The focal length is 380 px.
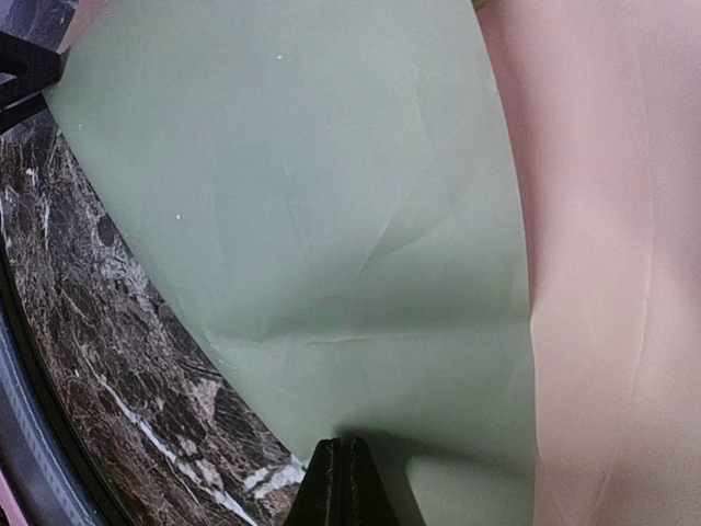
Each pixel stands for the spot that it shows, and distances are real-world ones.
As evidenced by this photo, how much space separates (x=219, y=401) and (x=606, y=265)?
118 millimetres

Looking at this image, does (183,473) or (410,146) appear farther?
(183,473)

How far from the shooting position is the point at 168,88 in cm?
11.5

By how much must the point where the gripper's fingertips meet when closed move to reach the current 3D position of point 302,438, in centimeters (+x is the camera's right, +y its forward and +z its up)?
(-1.1, 0.8, 0.1)

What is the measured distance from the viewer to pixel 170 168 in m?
0.115

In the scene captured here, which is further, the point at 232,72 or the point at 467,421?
the point at 232,72

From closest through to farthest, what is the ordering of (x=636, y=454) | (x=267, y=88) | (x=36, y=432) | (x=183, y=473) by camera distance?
1. (x=636, y=454)
2. (x=267, y=88)
3. (x=183, y=473)
4. (x=36, y=432)

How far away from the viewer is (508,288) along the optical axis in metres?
0.074

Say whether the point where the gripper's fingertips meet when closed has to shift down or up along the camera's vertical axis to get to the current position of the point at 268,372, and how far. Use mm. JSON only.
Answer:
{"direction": "up", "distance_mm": 21}

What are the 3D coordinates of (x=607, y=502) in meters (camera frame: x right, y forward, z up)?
(0.069, 0.066, -0.062)

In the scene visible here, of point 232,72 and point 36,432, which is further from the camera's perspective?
point 36,432

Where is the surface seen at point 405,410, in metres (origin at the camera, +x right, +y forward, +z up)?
(0.016, 0.086, -0.036)

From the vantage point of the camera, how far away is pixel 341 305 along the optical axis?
90 millimetres

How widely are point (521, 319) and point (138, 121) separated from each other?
0.144 m

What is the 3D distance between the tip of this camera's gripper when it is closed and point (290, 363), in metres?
0.029

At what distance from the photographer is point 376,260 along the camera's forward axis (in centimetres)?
8.5

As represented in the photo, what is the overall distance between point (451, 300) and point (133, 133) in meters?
0.129

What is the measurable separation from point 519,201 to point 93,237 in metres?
0.168

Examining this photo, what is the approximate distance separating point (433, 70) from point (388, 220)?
0.120 ft

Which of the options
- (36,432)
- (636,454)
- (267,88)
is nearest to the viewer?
(636,454)

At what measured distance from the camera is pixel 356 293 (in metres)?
0.088

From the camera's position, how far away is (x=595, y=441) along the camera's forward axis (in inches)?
2.65

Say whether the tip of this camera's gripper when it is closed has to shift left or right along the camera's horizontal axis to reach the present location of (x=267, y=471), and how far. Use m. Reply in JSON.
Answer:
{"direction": "left", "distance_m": 0.024}

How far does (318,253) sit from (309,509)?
0.058m

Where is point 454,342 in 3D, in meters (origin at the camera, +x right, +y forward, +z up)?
(0.025, 0.080, -0.018)

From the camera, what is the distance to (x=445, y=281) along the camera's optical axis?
0.259ft

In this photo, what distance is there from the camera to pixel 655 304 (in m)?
0.061
